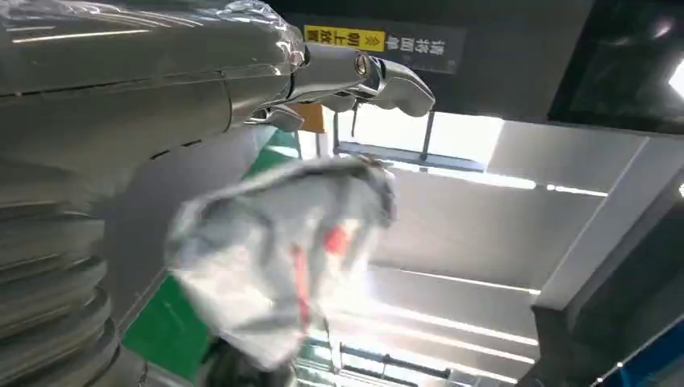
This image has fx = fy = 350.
1. Please report the distance between the lens and pixel <413, 158>. No need to be exact.
approx. 100 inches
2. How far away does pixel <412, 155> sit from the point where this was shot? No need to be exact.
approx. 101 inches
3. distance from camera to pixel <500, 41>? No need to be exact.
approx. 14 inches
4. What's the camera depth reading for pixel <444, 38>? No need to be exact.
approx. 14 inches
